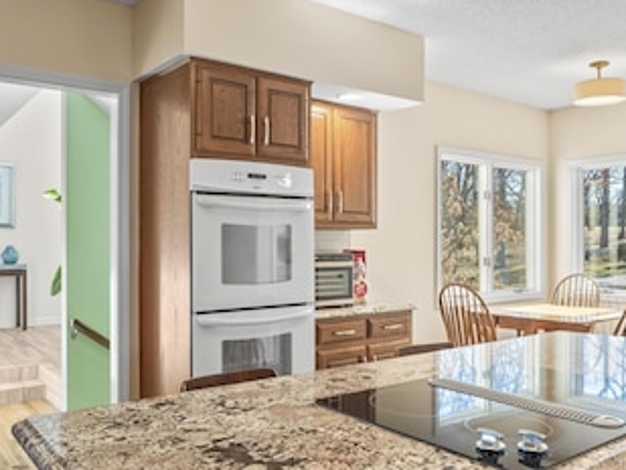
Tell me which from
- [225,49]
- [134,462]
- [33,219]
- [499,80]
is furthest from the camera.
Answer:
[33,219]

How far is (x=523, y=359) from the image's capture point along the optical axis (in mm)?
2065

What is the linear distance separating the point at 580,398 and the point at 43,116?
318 inches

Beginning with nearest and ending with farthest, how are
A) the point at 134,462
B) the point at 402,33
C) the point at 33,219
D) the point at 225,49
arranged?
the point at 134,462 < the point at 225,49 < the point at 402,33 < the point at 33,219

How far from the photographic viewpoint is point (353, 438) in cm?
127

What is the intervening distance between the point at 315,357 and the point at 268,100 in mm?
1432

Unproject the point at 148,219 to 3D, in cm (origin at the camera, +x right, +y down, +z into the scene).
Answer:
(-88, -8, 332)

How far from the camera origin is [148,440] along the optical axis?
126cm

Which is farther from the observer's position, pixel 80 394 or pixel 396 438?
pixel 80 394

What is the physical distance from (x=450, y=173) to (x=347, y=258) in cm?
170

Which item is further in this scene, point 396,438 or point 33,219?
point 33,219

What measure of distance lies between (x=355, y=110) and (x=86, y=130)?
1.84 metres

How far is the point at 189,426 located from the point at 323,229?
2795 millimetres

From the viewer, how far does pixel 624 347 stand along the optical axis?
2283mm

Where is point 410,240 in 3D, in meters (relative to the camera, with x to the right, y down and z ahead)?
(0.77, 0.04, 4.89)

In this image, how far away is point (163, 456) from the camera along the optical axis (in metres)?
1.17

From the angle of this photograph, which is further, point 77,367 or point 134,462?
point 77,367

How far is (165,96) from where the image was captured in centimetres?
321

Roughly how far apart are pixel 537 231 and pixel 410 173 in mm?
1837

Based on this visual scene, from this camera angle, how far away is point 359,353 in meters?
3.76

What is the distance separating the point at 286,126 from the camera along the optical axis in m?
3.29

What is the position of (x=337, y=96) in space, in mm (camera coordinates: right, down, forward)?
(149, -837, 3750)

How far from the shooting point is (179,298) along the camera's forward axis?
9.91ft
